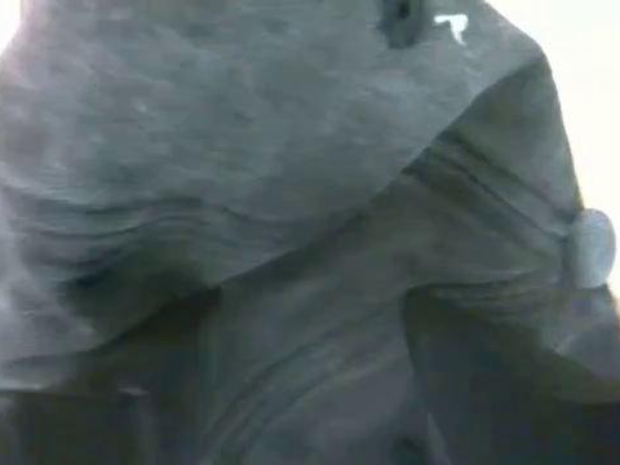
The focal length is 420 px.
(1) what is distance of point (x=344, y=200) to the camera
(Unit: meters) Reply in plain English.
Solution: Point (x=344, y=200) lies at roughly 0.097m from the camera.
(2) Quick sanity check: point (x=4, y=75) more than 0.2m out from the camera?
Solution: No
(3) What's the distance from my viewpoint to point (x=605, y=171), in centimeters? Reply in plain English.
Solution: The depth of point (x=605, y=171) is 9.7cm.
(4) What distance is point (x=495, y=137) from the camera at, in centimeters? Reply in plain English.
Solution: In camera coordinates, point (x=495, y=137) has a depth of 9.4cm.
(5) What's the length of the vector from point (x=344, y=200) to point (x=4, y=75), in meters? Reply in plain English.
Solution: Straight-line distance, point (x=344, y=200) to point (x=4, y=75): 0.073m.
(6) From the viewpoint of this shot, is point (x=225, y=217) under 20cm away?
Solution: Yes
